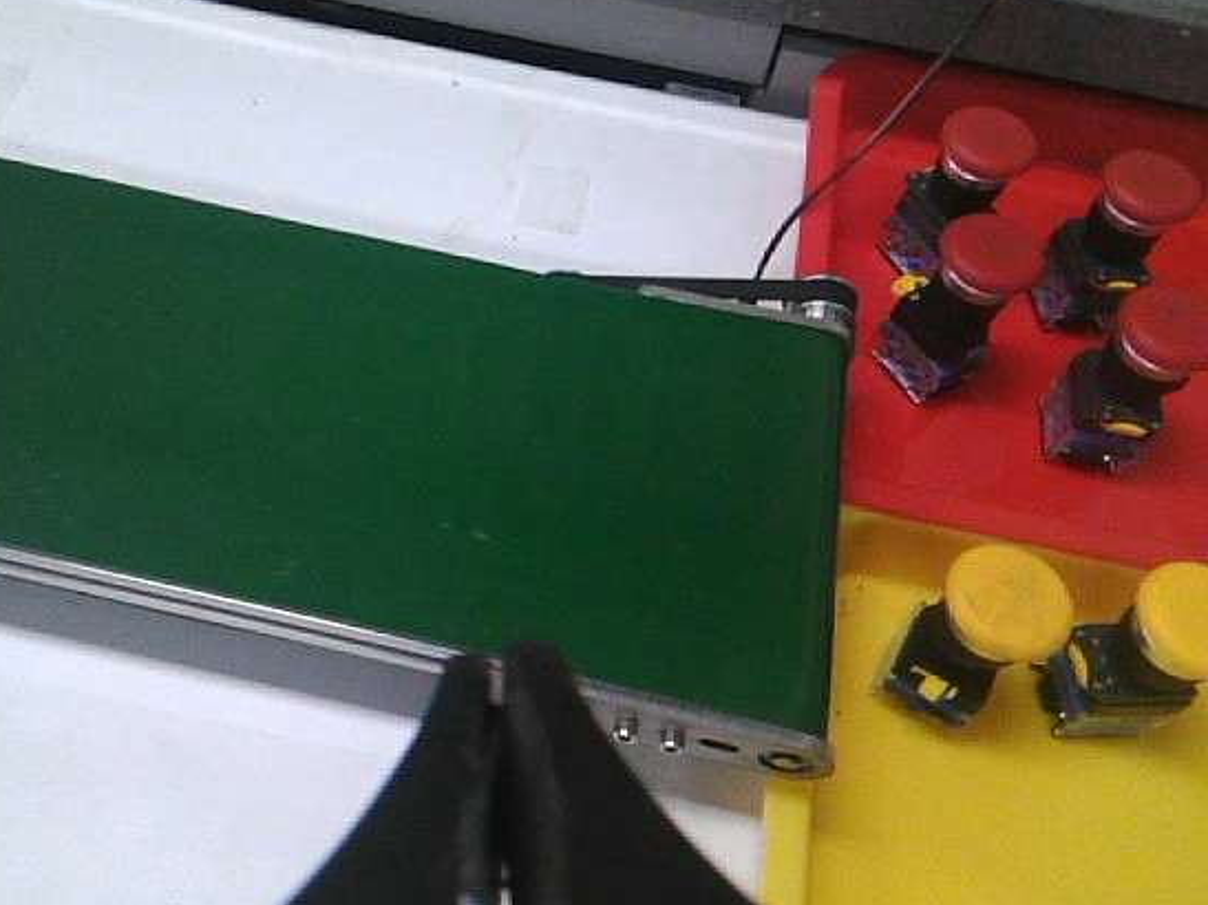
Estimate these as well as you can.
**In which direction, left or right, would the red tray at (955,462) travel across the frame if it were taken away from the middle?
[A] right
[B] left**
A

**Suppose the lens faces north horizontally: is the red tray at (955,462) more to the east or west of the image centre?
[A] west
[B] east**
B

